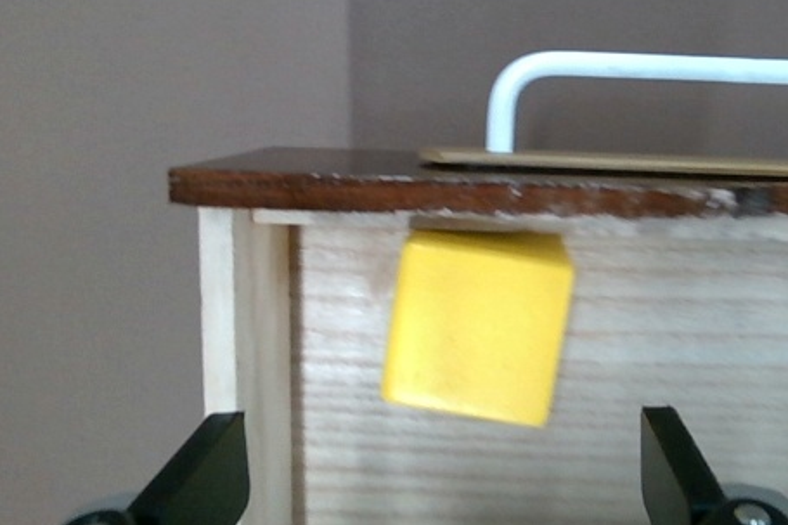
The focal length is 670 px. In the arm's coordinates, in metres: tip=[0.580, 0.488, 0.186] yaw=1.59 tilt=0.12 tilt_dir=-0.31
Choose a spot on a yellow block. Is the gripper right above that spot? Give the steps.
Yellow block: pixel (482, 297)
Spot straight below the gripper: (451, 379)
Error right in the image ≈ 0.008 m
Error up in the image ≈ 0.024 m
Image right, in the arm's axes = (cos(yaw), sin(yaw)) = (cos(1.59), sin(1.59)) = (-0.019, 1.000)
Image up, in the arm's axes = (-sin(yaw), cos(yaw)) = (-1.000, -0.019)
Move = error right × image right + error up × image up = 0.008 × (-0.019, 1.000) + 0.024 × (-1.000, -0.019) = (-0.024, 0.008) m
New position = tip + move = (0.580, 0.488) + (-0.024, 0.008) = (0.556, 0.496) m
Distance to move = √((-0.024)² + 0.008²) = 0.025 m
Lined up (within 0.02 m)? 0.025 ≥ 0.02, so no
